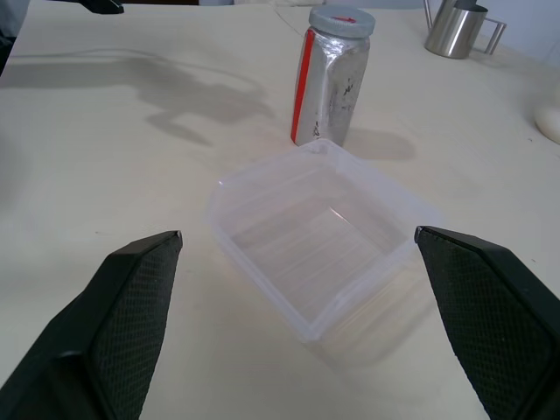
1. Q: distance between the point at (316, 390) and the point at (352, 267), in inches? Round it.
My estimate is 3 in.
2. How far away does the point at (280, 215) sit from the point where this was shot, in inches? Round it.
Its depth is about 10 in.
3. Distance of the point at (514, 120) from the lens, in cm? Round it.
About 42 cm from the camera.
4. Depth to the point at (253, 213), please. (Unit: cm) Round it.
That's 25 cm.
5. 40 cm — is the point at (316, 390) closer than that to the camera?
yes
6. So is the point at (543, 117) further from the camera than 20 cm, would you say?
yes
